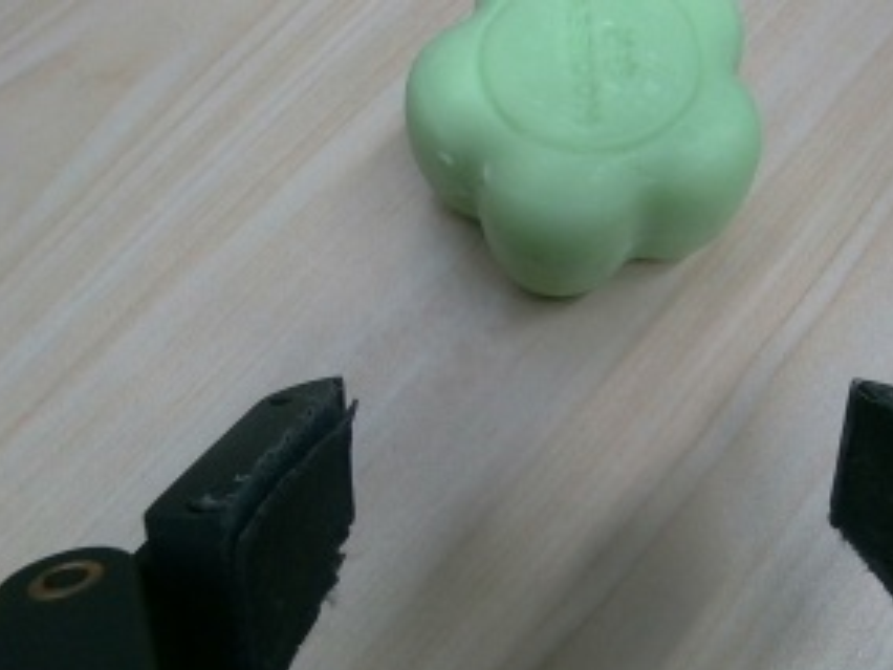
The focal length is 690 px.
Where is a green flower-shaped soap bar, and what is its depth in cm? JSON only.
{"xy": [583, 111], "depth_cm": 11.3}
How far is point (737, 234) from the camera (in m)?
0.146
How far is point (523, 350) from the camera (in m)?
0.140
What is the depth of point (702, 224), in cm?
12.2
